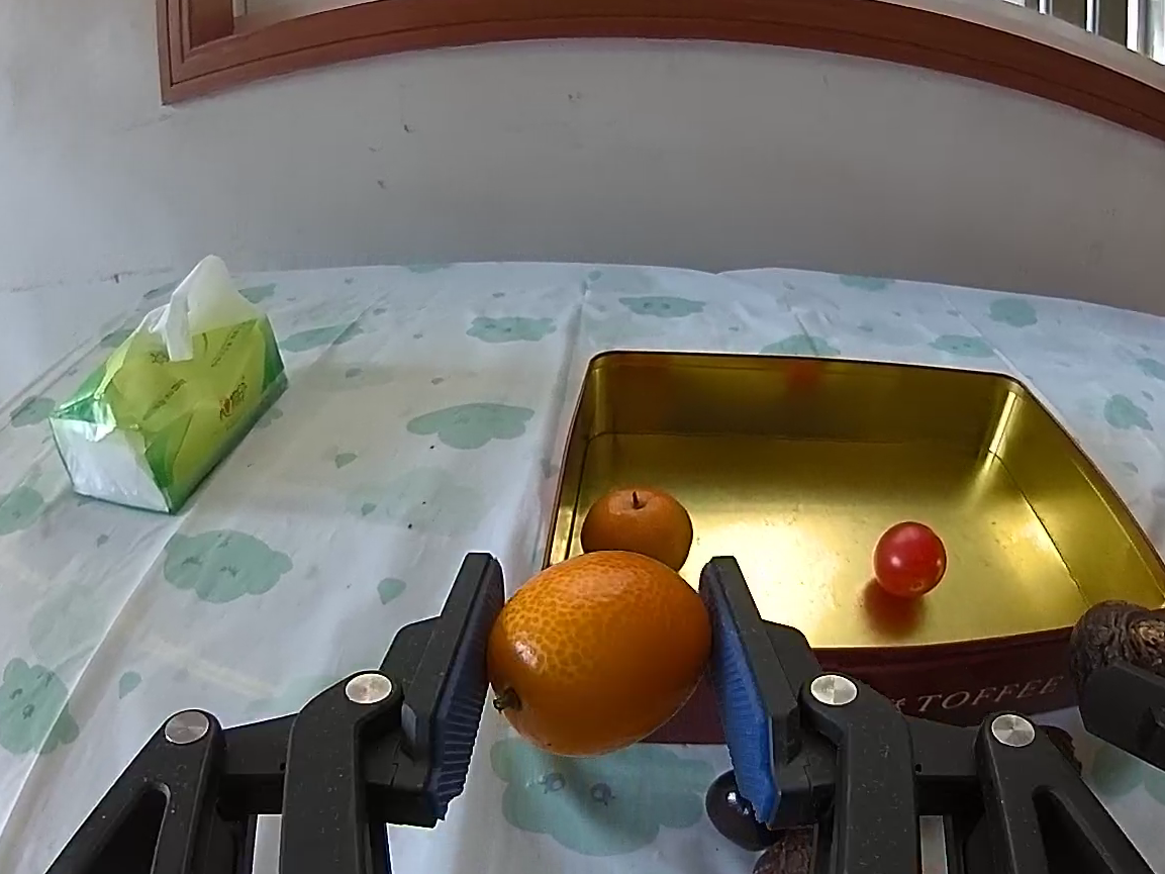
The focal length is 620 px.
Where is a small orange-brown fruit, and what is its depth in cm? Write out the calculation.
Pixel: (635, 528)
Edge pixels: (587, 513), (692, 536)
Size in pixels = √((692 − 587)² + (536 − 513)²) = 107 px
Actual size ≈ 4.1 cm
Depth = focal length × actual size ÷ size in pixels = 620 × 4.1 ÷ 107 = 23.8 cm
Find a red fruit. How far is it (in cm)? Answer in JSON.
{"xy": [910, 559], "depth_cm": 21.4}
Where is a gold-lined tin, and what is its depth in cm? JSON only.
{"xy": [1089, 503], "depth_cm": 21.3}
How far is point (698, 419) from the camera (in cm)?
32.0
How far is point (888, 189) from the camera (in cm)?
60.9
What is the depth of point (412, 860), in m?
0.14
